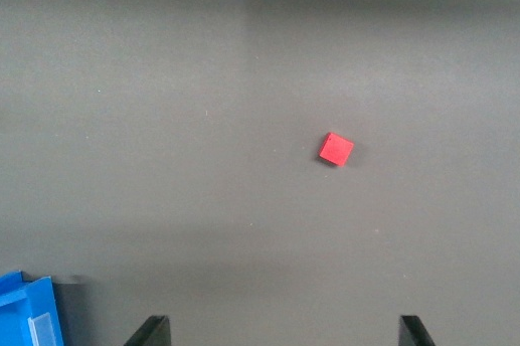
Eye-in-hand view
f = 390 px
the bright red cube width estimate (m): 0.038
distance from camera to the bright red cube (m): 0.542
